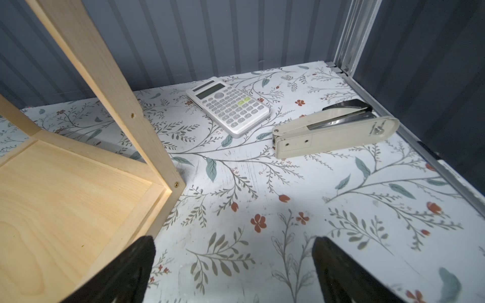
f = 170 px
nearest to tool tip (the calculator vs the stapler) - The stapler.
